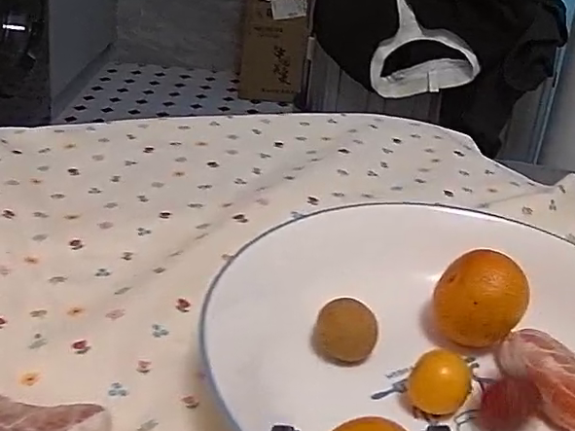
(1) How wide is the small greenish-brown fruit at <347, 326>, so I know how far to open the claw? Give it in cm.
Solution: around 2.6 cm
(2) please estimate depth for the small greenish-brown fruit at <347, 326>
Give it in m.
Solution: around 0.292 m
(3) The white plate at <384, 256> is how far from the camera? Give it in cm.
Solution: around 34.0 cm
